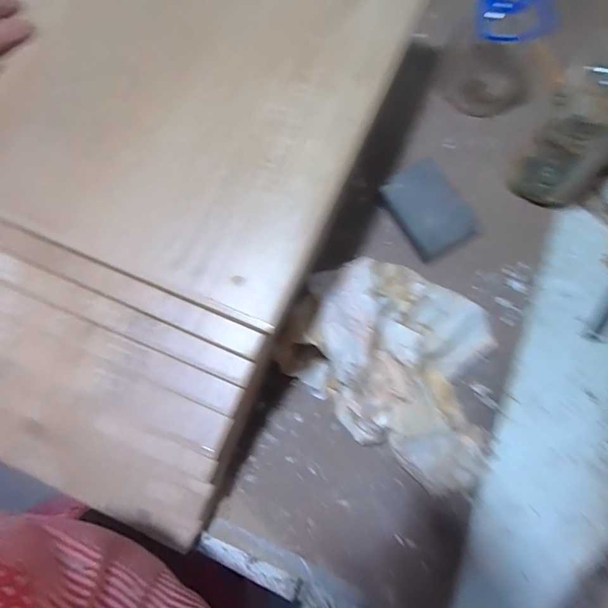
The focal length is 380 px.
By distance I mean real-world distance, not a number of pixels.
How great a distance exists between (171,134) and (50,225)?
0.12m

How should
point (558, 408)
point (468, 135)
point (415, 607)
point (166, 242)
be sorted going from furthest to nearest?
point (468, 135)
point (558, 408)
point (415, 607)
point (166, 242)

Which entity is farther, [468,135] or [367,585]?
[468,135]

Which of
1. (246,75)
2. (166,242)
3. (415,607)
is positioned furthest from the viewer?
(415,607)

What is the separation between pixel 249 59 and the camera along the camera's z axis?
318 millimetres

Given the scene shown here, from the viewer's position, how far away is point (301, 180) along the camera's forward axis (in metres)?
0.29

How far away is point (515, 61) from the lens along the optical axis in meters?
0.44

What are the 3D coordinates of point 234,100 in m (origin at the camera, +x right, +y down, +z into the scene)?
(-0.057, -0.165, 0.312)

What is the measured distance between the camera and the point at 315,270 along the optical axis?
15.53 inches

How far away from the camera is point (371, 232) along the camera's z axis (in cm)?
43.7

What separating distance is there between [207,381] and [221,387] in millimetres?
12

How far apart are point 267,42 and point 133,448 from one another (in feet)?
1.18

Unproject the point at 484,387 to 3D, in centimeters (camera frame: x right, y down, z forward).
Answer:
(18.1, 8.4, 38.4)

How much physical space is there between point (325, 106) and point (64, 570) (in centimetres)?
34.7

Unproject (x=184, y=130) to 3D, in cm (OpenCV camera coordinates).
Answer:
(-9.5, -13.8, 30.6)

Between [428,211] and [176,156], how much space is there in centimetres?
26.6

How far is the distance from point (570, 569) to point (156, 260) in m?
0.45

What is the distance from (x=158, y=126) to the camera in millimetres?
308

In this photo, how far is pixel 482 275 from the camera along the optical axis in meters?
0.42

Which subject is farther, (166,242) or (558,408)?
(558,408)

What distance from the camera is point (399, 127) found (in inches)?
18.42

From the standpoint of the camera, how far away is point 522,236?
425 millimetres
